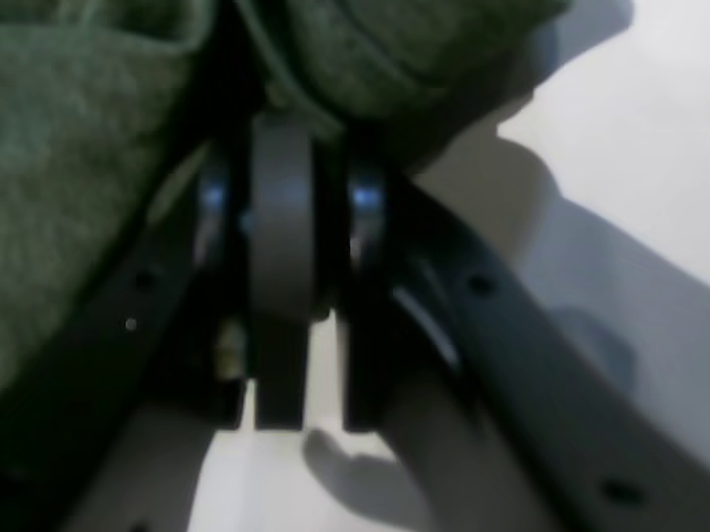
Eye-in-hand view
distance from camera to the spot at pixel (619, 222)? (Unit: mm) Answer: 99 millimeters
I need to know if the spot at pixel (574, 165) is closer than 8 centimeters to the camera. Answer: no
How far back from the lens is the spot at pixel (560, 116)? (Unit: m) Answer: 0.098 meters
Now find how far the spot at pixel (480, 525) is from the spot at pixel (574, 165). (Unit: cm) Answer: 5.0 centimeters
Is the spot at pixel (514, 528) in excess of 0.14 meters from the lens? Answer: no
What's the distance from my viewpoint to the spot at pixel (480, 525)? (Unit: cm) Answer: 7.3 centimeters
